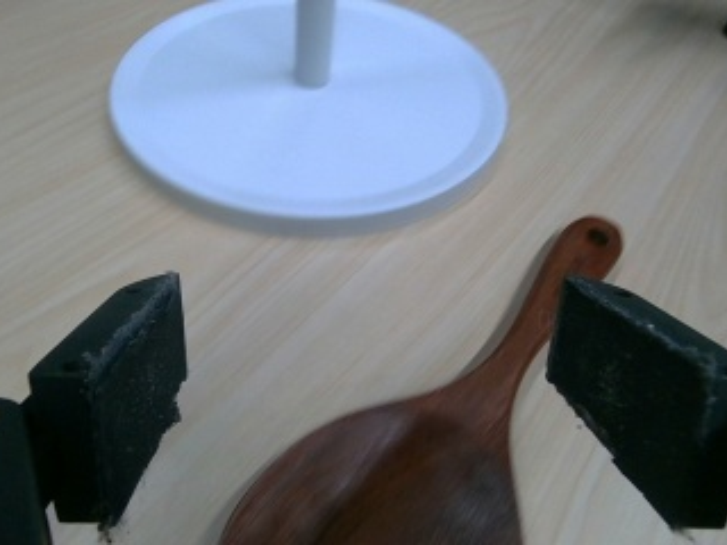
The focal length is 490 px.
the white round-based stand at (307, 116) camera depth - 24.8 cm.
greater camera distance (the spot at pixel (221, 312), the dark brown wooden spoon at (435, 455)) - The spot at pixel (221, 312).
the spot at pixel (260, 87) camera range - 25.8 cm.
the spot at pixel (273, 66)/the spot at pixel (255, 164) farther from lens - The spot at pixel (273, 66).
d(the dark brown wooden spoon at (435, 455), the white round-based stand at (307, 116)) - 17.2 cm.
